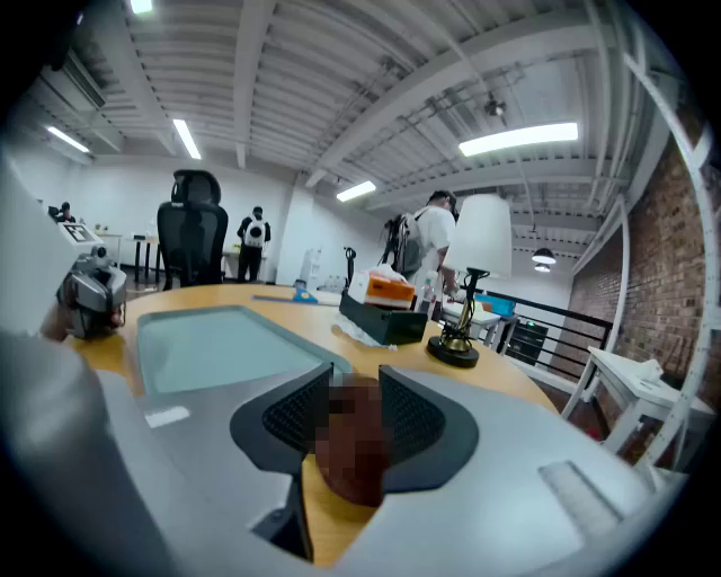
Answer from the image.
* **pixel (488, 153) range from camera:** 179.4 cm
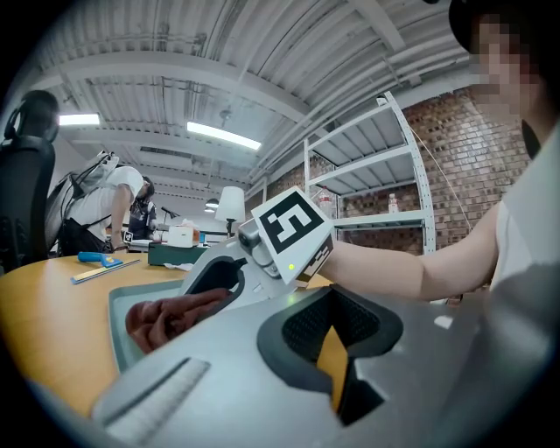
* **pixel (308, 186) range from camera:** 124.9 cm
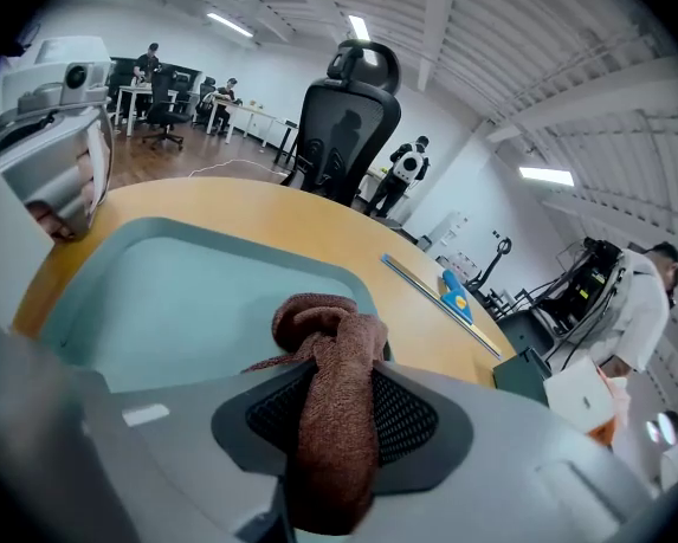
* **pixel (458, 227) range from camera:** 331.5 cm
